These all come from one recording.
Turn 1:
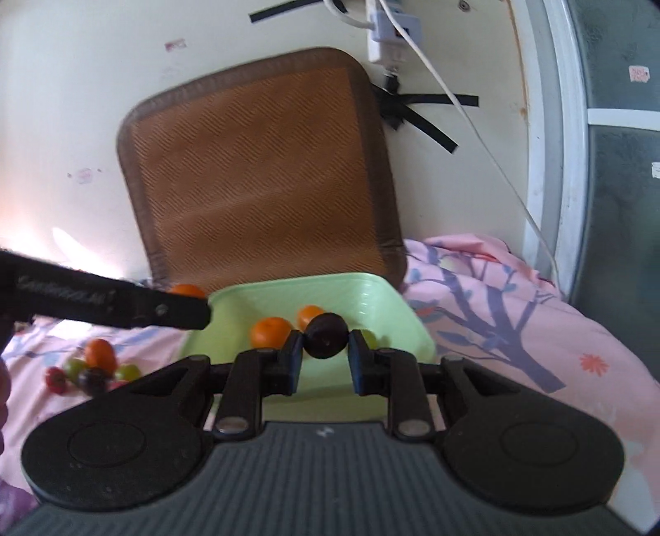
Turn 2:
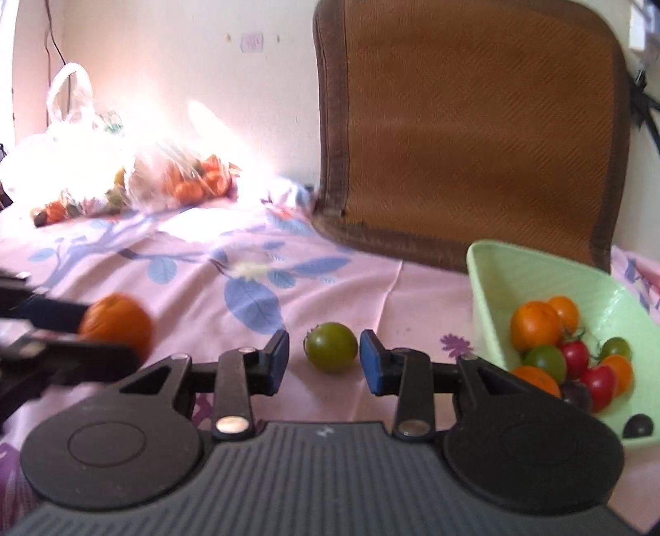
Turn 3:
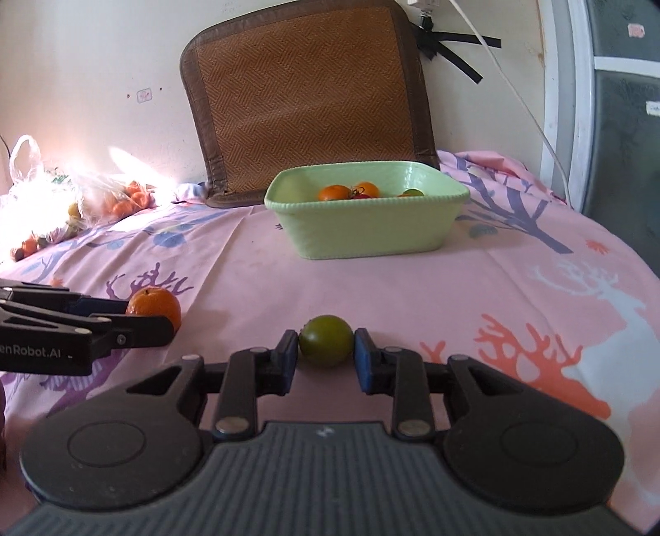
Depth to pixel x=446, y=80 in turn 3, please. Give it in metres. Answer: 0.424 meters.
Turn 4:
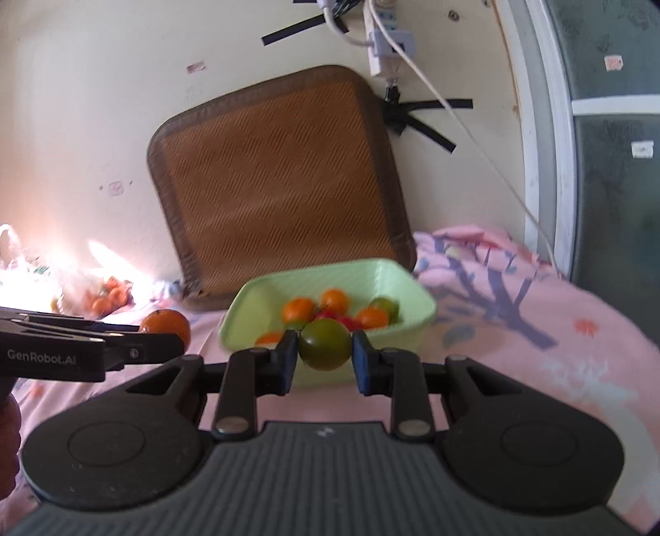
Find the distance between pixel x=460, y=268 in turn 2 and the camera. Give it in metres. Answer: 0.276 meters.
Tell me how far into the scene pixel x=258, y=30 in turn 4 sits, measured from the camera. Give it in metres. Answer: 0.392 meters.
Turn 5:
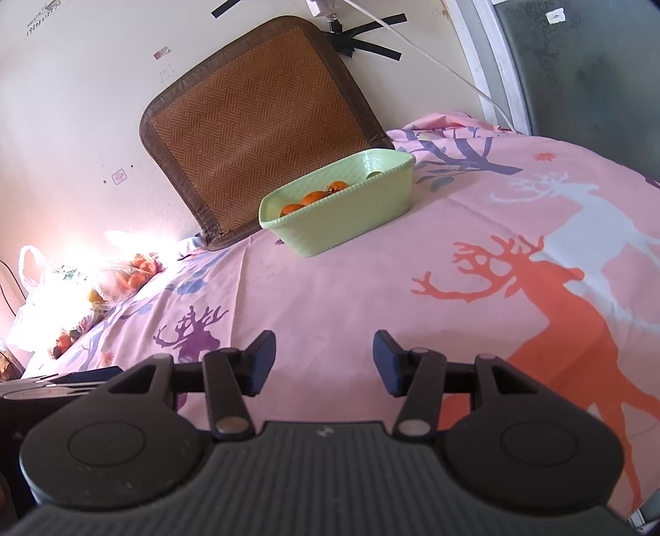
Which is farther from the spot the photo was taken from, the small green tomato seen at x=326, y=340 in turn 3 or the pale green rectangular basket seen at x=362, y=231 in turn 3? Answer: The pale green rectangular basket.
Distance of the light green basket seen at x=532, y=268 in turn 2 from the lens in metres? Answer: 0.204 meters.
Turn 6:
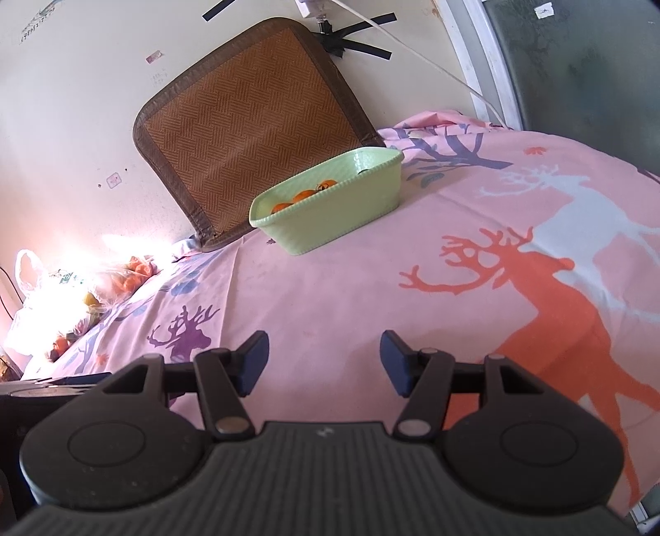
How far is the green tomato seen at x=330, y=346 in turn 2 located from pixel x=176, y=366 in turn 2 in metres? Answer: 0.091 meters.
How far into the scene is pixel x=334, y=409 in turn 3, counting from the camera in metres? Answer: 0.136 meters.
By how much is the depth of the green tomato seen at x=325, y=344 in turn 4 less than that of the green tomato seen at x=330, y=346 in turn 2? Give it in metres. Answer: 0.023 meters.
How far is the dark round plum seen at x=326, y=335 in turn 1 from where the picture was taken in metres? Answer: 0.135 meters.
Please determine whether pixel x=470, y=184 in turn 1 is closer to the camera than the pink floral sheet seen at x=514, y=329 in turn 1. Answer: No.
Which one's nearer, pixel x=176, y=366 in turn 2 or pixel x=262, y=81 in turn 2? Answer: Pixel x=176, y=366 in turn 2.
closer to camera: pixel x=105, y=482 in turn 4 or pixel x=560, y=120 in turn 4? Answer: Pixel x=105, y=482 in turn 4.
